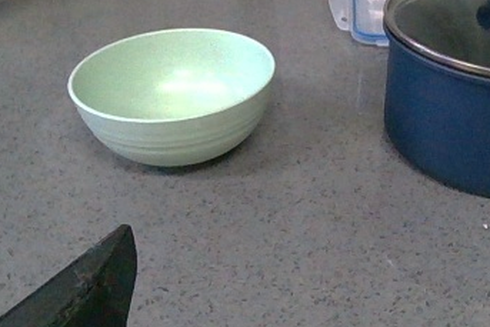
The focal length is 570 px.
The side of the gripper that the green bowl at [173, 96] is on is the left.
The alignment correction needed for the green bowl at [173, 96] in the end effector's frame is 0.11 m to the left and 0.14 m down.
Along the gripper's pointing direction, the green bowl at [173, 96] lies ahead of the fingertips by 0.31 m.
